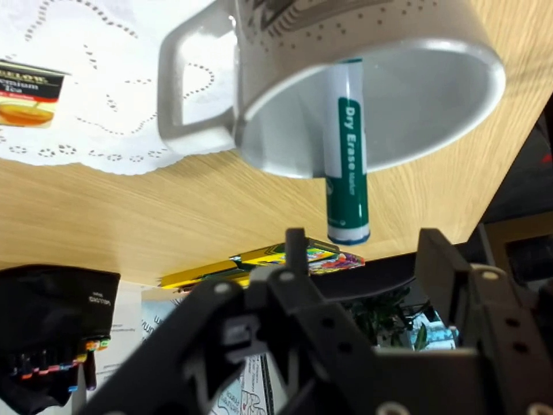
the white mug at (408, 29) vs the marker at (348, 153) nearer: the white mug
the surface at (36, 313) vs the surface at (501, 377) nearer: the surface at (501, 377)
the surface at (372, 221) vs the surface at (153, 190) nearer: the surface at (153, 190)
the surface at (205, 259) vs the surface at (141, 395) nearer: the surface at (141, 395)
the surface at (122, 158) distance to camera: 34 cm
3D dist the surface at (153, 190) to the surface at (205, 259): 38 cm
distance the marker at (348, 153) to the white mug at (408, 29): 7 cm
